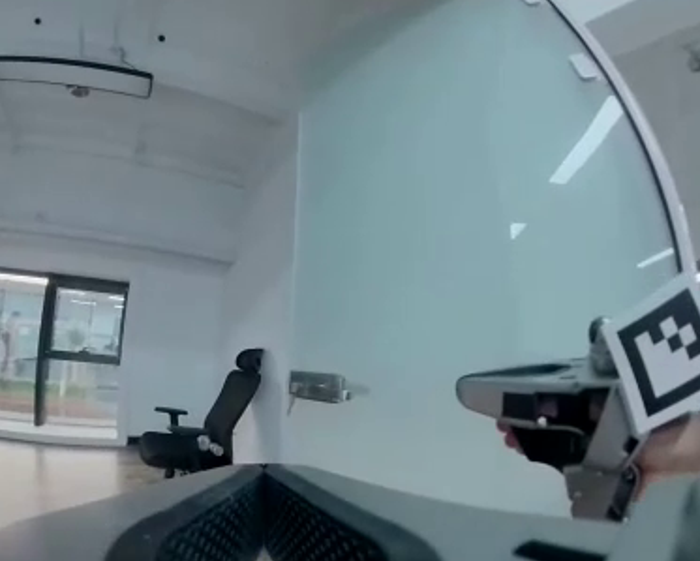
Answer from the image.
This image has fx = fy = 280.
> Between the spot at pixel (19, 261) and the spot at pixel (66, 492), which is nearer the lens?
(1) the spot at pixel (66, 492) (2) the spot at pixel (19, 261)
(1) the spot at pixel (66, 492)
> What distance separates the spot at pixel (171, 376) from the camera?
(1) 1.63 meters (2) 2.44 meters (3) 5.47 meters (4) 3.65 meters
(2) 2.44 meters
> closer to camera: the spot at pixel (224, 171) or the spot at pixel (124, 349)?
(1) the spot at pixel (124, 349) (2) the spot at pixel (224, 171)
(1) the spot at pixel (124, 349)
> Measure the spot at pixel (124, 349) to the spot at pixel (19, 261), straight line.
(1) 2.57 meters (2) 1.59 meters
(2) 1.59 meters
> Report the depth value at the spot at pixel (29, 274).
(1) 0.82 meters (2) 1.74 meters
(2) 1.74 meters
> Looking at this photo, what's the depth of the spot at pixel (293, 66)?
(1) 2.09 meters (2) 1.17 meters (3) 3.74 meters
(1) 2.09 meters
